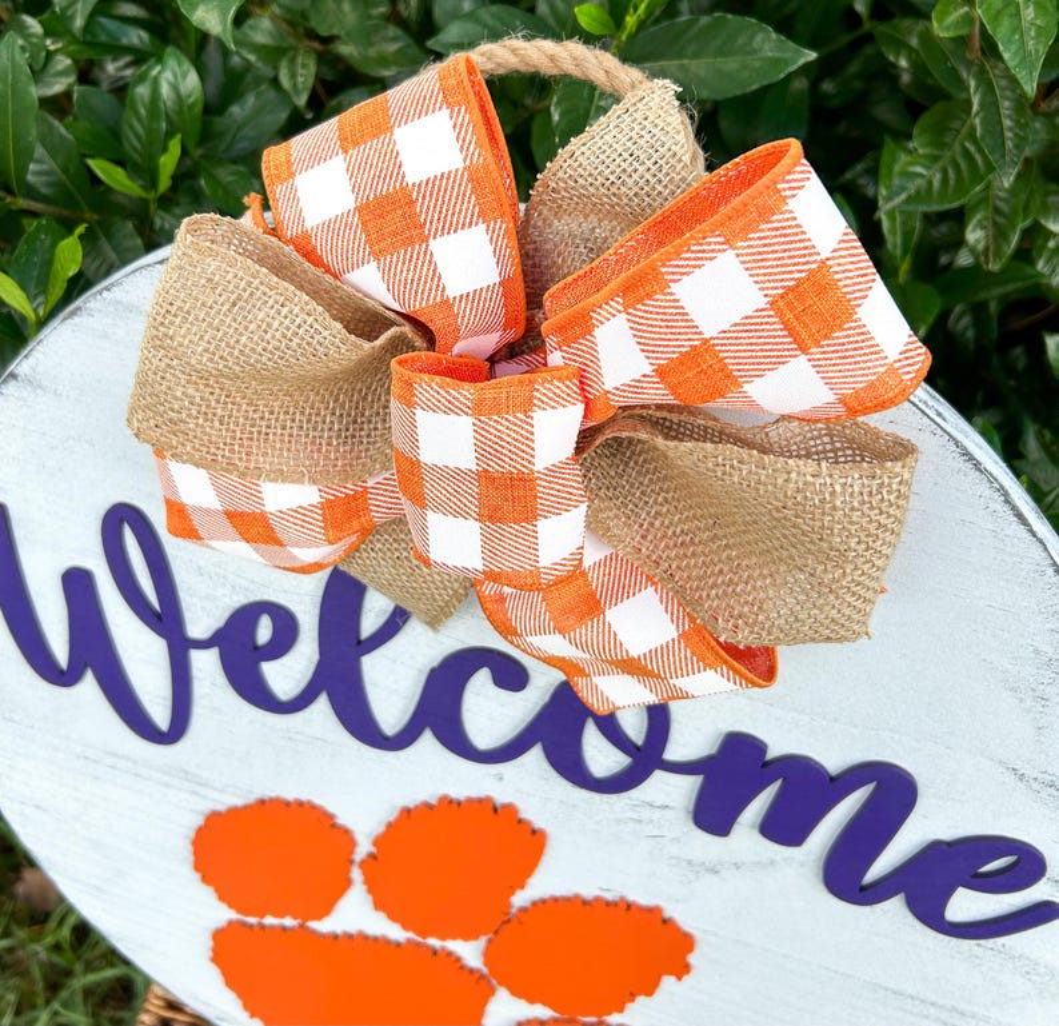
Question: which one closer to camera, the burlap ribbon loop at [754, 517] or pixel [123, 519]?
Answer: The burlap ribbon loop at [754, 517], by the look of it.

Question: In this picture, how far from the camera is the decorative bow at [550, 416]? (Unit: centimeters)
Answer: It's about 42.8 centimeters away.

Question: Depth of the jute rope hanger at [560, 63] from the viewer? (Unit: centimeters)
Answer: Somewhere near 45.5 centimeters.

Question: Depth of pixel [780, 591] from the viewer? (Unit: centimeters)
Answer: Its depth is about 46.9 centimeters.

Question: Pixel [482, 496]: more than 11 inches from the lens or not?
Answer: yes

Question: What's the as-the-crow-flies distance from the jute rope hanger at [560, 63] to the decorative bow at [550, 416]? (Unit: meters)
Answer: The distance is about 0.115 meters.

